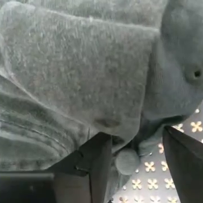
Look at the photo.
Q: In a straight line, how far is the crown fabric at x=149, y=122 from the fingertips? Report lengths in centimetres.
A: 1.7 centimetres, roughly.
